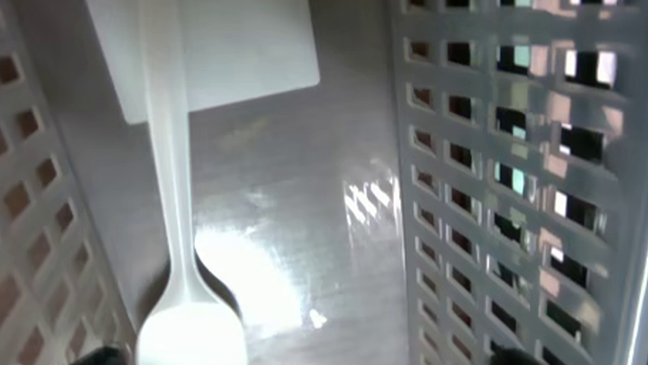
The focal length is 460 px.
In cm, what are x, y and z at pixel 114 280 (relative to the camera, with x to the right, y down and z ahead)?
(-7.0, 3.3, 14.8)

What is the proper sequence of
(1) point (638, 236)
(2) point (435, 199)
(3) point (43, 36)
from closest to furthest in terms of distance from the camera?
(1) point (638, 236), (3) point (43, 36), (2) point (435, 199)

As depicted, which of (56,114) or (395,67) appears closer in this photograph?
(56,114)

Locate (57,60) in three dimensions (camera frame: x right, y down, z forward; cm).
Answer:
(-7.3, -3.3, 12.4)

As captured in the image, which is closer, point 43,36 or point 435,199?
point 43,36

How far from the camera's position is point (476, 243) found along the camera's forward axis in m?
0.127

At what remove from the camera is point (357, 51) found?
147 millimetres

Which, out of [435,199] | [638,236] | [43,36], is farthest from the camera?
[435,199]

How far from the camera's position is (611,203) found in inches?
3.30

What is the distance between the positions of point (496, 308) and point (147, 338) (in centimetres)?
11.5

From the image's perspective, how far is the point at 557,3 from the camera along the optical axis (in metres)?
0.087

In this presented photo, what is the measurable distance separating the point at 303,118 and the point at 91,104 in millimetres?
63

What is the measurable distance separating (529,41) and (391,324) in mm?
128

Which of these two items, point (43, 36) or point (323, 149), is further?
point (323, 149)

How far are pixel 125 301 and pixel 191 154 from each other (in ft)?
0.187

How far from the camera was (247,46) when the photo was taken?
0.137 metres

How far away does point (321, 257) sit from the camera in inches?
6.63

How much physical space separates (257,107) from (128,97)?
3.8 centimetres

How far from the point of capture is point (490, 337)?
0.424ft

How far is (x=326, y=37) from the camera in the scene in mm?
142

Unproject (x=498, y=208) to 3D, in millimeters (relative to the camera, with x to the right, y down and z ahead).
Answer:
(42, 6, 114)

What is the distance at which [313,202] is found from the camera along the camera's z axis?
160 mm

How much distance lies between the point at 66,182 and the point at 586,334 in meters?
0.134
